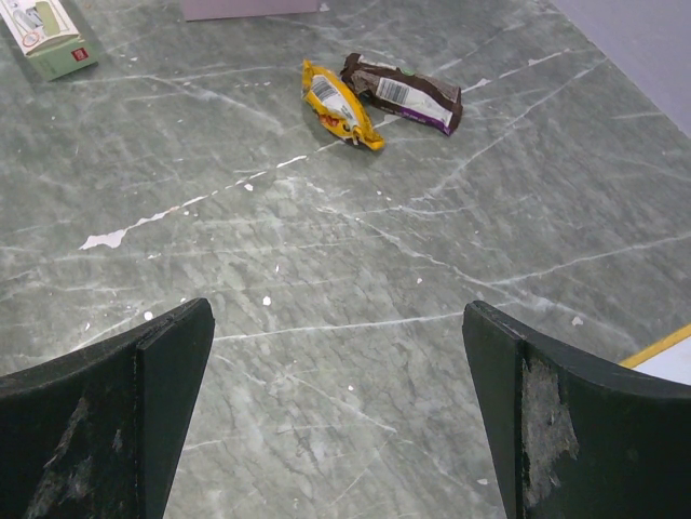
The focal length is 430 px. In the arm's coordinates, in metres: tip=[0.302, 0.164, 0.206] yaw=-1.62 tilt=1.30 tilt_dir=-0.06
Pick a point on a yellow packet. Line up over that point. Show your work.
Yellow packet: pixel (343, 116)
Where the gripper would land: (331, 381)
Gap right in the image ≈ 0.004 m
Gap up in the image ≈ 0.233 m
Image right, in the arm's axes = (cos(yaw), sin(yaw)) = (cos(-1.62), sin(-1.62)) = (-0.049, -0.999)
Image up, in the arm's axes = (-sin(yaw), cos(yaw)) = (0.999, -0.049)
Move = gap right × image right + gap up × image up = 0.004 × (-0.049, -0.999) + 0.233 × (0.999, -0.049) = (0.233, -0.015) m
Target = tip + move = (0.302, 0.164) + (0.233, -0.015) = (0.535, 0.149) m
Length of the move = √(0.233² + (-0.015)²) = 0.233 m
Lined up to begin with (within 0.02 m)? 0.233 ≥ 0.02, so no
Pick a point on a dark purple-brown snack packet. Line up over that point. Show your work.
Dark purple-brown snack packet: pixel (418, 97)
Where the gripper would land: (331, 381)
Gap right in the image ≈ 0.078 m
Gap up in the image ≈ 0.271 m
Image right, in the arm's axes = (cos(yaw), sin(yaw)) = (cos(-1.62), sin(-1.62)) = (-0.049, -0.999)
Image up, in the arm's axes = (-sin(yaw), cos(yaw)) = (0.999, -0.049)
Move = gap right × image right + gap up × image up = 0.078 × (-0.049, -0.999) + 0.271 × (0.999, -0.049) = (0.267, -0.091) m
Target = tip + move = (0.302, 0.164) + (0.267, -0.091) = (0.569, 0.073) m
Length of the move = √(0.267² + (-0.091)²) = 0.282 m
Lined up to begin with (within 0.02 m)? 0.282 ≥ 0.02, so no
